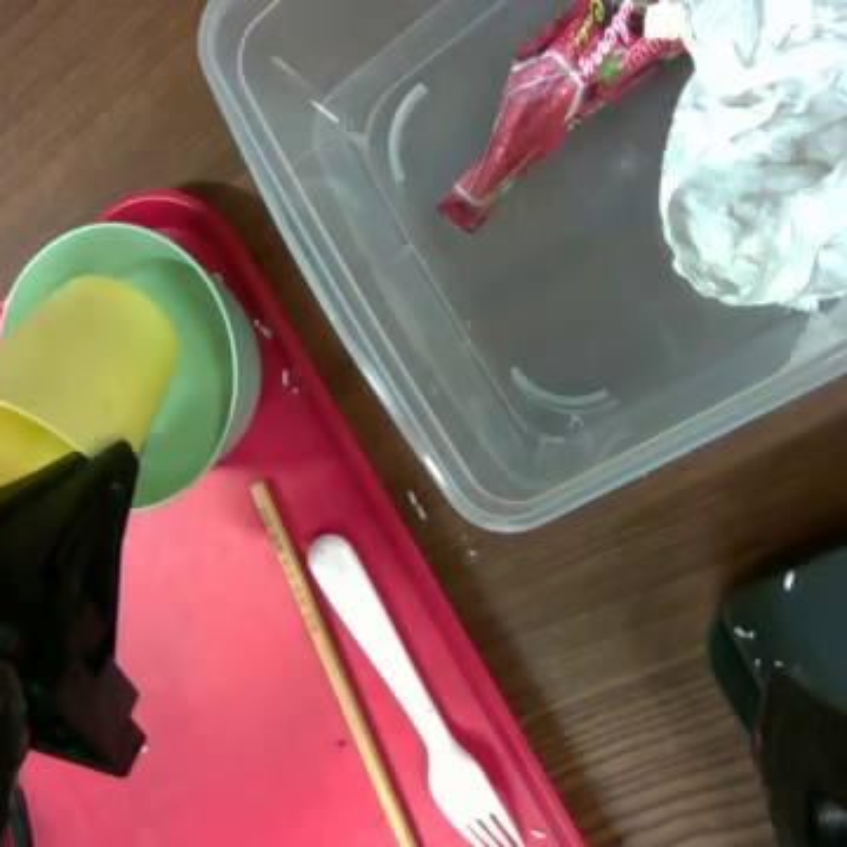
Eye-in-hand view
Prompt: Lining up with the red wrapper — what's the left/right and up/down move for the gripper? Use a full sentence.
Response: Pointing the fingers straight at the red wrapper calls for a shift of 5.8 centimeters right and 6.0 centimeters up.

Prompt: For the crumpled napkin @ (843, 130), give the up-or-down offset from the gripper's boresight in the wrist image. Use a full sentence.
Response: The up/down offset of the crumpled napkin from the tool axis, in the end effector's frame, is 5.5 centimeters up.

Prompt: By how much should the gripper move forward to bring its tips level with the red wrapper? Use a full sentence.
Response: Moving straight along its axis, the tool tip reaches the level of the red wrapper after 23.1 centimeters.

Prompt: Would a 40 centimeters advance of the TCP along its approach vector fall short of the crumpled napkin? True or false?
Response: false

